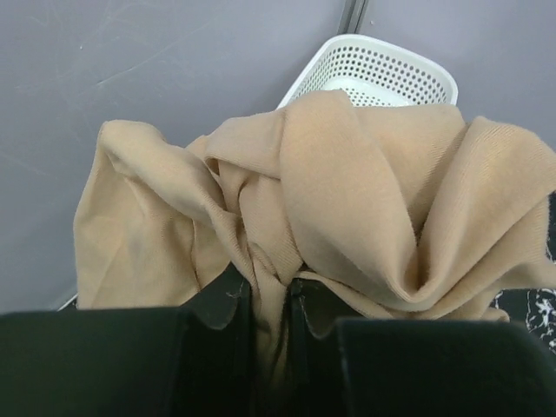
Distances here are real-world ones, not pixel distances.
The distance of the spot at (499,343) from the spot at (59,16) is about 319 mm.
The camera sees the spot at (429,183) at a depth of 97 mm.
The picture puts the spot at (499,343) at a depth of 33 mm.
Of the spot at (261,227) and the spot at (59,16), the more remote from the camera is the spot at (59,16).
